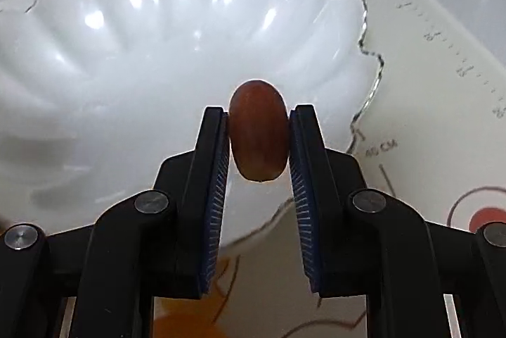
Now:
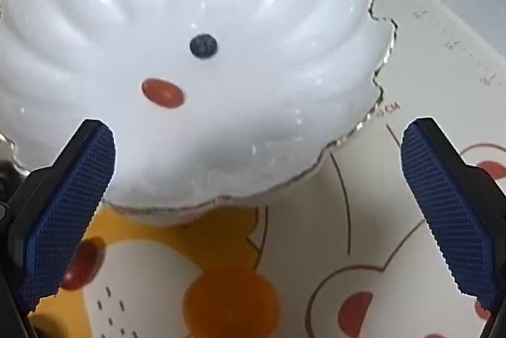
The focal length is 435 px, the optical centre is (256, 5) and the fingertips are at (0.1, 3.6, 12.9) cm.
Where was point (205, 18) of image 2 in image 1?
[201, 46]
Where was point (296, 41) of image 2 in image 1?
[291, 71]
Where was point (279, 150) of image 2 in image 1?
[257, 193]
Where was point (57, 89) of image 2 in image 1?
[47, 123]
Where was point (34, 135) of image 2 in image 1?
[14, 174]
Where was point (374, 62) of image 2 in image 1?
[359, 99]
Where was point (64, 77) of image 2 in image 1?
[55, 110]
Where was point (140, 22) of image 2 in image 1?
[135, 51]
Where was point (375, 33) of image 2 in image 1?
[362, 68]
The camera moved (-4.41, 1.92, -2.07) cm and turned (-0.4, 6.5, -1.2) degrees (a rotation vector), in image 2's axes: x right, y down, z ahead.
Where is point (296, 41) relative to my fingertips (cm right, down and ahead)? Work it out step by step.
Same point in image 1: (291, 71)
Lens distortion: small
Without the rotation = (291, 71) rotated by (0.4, -6.5, 1.2) degrees = (240, 68)
Shift in x = 240 − 296 = -56 px
Pixels from centre = 240 − 256 = -16 px
Depth = (focal length × move right − pixels from centre × move ahead) ÷ shift = (435 × (-4.41) − (-16) × (-2.07)) ÷ (-56) = (-1918.35 − 33.12) ÷ (-56) = -1951.47 ÷ (-56) = 34.8 cm
Right of the camera = (x − centre x) × depth ÷ focal length = (296 − 256) × 34.8 ÷ 435 = 3.2 cm
Down from the camera = (y − centre y) × depth ÷ focal length = (41 − 5) × 34.8 ÷ 435 = 2.9 cm
From the fingertips = (right, down, depth) − fingertips = (3.2, 2.9, 34.8) − (0.1, 3.6, 12.9) = (3.1, -0.7, 21.9) cm
Between the fingers? no
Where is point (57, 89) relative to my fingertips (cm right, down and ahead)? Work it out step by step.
Same point in image 1: (47, 123)
Lens distortion: too large to triangulate
Estimated depth ≈ 29.1 cm
Right of the camera ≈ -14.6 cm
Down from the camera ≈ 6.1 cm
From the fingertips = (right, down, depth) − fingertips = (-14.6, 6.1, 29.1) − (0.1, 3.6, 12.9) = (-14.7, 2.5, 16.2) cm
Between the fingers? no
